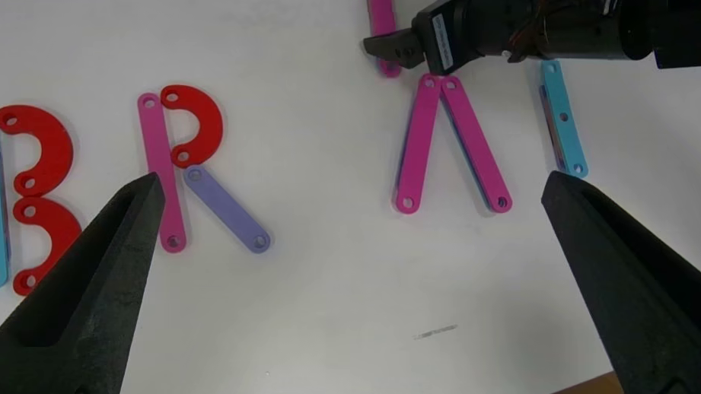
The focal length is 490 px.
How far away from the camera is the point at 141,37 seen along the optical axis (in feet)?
1.311

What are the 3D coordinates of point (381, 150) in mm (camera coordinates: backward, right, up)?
(-426, 26, 40)

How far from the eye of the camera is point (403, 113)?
441 millimetres

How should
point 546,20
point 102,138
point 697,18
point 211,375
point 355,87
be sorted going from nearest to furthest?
point 697,18
point 546,20
point 211,375
point 102,138
point 355,87

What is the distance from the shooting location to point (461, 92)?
1.479 feet

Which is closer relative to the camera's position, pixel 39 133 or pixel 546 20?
pixel 546 20

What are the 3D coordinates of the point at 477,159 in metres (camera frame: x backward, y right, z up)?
(-0.436, 0.110, 0.032)

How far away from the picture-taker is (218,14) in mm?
423

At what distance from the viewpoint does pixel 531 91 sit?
48.2 centimetres

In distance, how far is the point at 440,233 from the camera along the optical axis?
16.50 inches

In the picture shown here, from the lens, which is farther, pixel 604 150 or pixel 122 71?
pixel 604 150

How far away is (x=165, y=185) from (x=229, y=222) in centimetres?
5.6

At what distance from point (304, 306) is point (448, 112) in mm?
217

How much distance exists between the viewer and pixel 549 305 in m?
0.426

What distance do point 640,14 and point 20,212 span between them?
41.6cm

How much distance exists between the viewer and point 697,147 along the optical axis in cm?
51.4

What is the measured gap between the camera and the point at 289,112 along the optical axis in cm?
41.5

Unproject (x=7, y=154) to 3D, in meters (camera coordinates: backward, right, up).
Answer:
(-0.349, -0.255, 0.032)

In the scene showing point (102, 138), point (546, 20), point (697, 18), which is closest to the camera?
point (697, 18)

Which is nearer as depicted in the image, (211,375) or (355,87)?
(211,375)

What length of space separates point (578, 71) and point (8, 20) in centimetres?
51.5

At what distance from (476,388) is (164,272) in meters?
0.260

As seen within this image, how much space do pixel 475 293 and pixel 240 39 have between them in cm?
29.3
